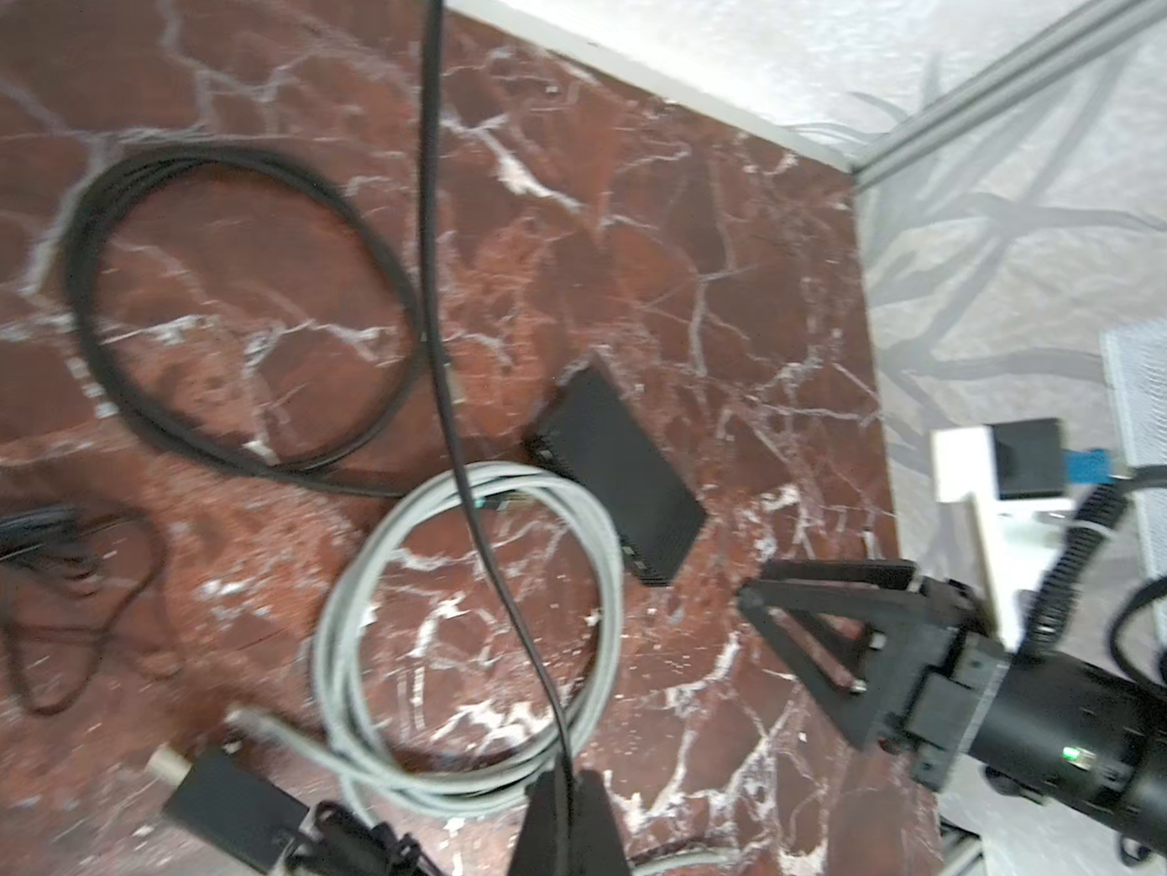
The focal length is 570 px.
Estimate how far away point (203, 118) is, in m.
0.29
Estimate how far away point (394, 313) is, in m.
0.34
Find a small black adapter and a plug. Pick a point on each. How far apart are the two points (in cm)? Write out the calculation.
Small black adapter: pixel (593, 445), depth ~ 37.4 cm
Plug: pixel (229, 805), depth ~ 22.7 cm
Gap in the image plane ~ 20.9 cm
Depth gap = 37.4 - 22.7 = 14.7 cm
Straight-line distance = sqrt(gap in the image plane**2 + depth gap**2) = sqrt(20.9**2 + 14.7**2) = 25.6 cm
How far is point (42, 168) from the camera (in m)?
0.26
